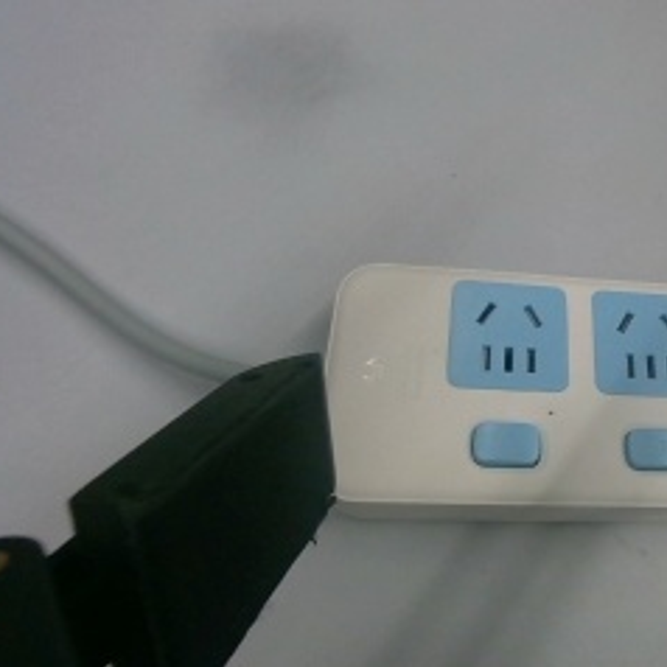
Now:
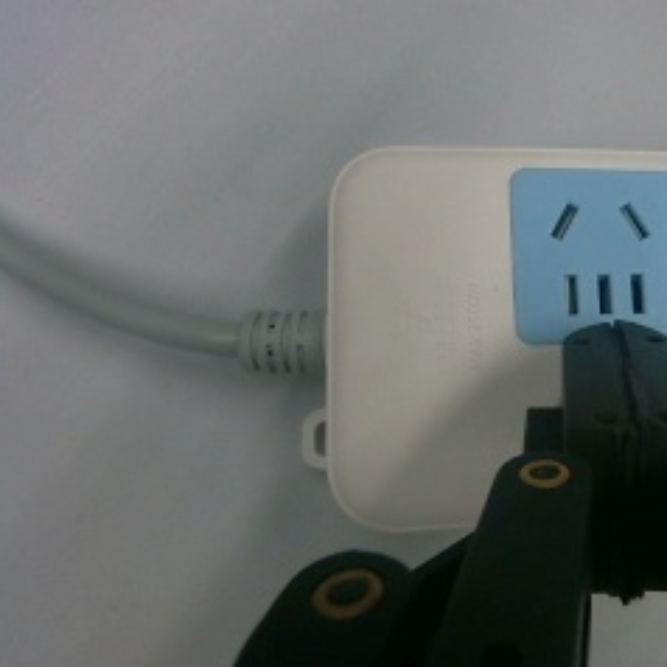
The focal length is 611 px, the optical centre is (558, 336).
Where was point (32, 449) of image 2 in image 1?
[100, 454]
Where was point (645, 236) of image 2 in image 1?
[539, 325]
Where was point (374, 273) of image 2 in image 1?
[358, 337]
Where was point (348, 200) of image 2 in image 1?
[348, 292]
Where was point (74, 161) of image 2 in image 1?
[169, 268]
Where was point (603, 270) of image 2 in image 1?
[509, 344]
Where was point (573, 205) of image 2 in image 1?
[492, 304]
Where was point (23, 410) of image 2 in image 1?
[100, 426]
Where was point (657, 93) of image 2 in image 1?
[571, 248]
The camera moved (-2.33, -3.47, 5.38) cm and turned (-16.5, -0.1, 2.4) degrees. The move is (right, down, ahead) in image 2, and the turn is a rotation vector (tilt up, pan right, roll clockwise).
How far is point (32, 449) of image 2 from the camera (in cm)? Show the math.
Same point in image 1: (100, 454)
Lens distortion: small
Without the rotation = (100, 454) rotated by (16.5, 0.1, -2.4) degrees = (111, 295)
Shift in y = 295 - 449 = -154 px
Pixels from centre = 295 - 336 = -41 px
Depth = (focal length * move down - pixels from centre * move ahead) / shift = (611 * (-3.47) - (-41) * 5.38) / (-154) = (-2120.17 - (-220.58)) / (-154) = -1899.59 / (-154) = 12.3 cm
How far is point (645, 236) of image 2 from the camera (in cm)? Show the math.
Same point in image 1: (539, 325)
Lens distortion: small
Without the rotation = (539, 325) rotated by (16.5, 0.1, -2.4) degrees = (535, 144)
Shift in x = 535 - 645 = -110 px
Pixels from centre = 535 - 558 = -23 px
Depth = (focal length * move right - pixels from centre * move ahead) / shift = (611 * (-2.33) - (-23) * 5.38) / (-110) = (-1423.63 - (-123.74)) / (-110) = -1299.89 / (-110) = 11.8 cm
